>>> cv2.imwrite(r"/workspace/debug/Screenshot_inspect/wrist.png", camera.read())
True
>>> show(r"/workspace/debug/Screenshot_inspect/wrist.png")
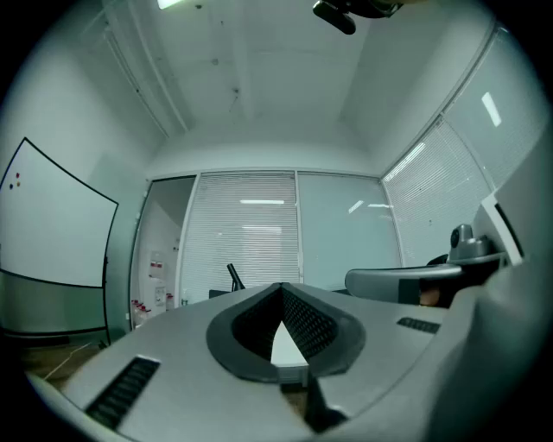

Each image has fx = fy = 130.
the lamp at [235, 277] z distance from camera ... 0.83 m
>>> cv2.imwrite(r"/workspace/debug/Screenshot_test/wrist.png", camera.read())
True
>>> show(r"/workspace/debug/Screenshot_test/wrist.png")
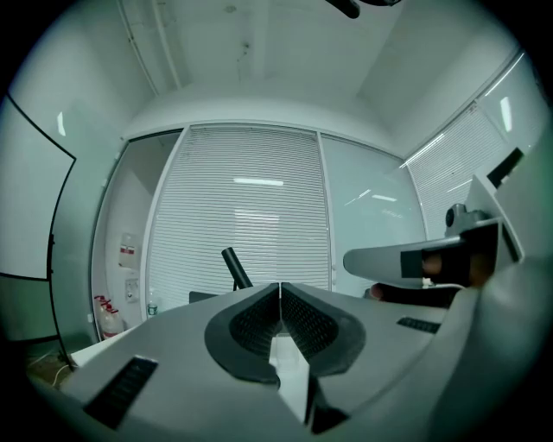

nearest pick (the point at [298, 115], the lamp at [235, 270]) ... The lamp at [235, 270]
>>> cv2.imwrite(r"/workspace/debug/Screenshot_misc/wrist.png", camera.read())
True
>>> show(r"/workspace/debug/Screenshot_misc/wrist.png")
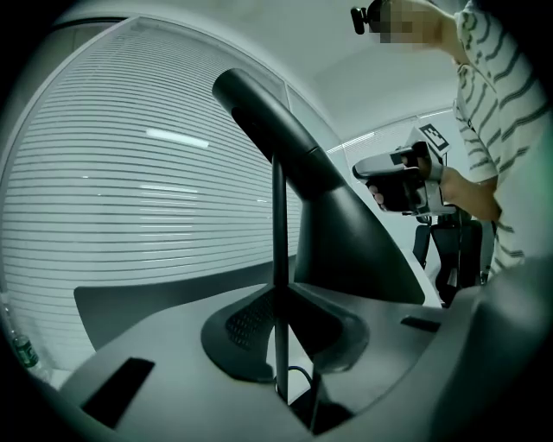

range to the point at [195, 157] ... 0.35 m
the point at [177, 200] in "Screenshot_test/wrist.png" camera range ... 0.78 m
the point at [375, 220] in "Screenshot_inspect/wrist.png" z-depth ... 1.37 m
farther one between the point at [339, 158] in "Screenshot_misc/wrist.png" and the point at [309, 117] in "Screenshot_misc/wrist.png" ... The point at [339, 158] in "Screenshot_misc/wrist.png"
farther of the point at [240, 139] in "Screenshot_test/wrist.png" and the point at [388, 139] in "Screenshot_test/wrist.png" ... The point at [388, 139] in "Screenshot_test/wrist.png"
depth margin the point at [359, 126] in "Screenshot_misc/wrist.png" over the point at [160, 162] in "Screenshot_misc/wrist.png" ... 1.14 m
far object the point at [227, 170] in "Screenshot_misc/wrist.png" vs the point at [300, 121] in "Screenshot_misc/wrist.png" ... The point at [300, 121] in "Screenshot_misc/wrist.png"
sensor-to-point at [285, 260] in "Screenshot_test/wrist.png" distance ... 0.78 m
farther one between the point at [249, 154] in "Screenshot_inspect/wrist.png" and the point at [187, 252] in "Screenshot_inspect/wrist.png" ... The point at [249, 154] in "Screenshot_inspect/wrist.png"
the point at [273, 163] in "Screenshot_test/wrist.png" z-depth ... 0.95 m
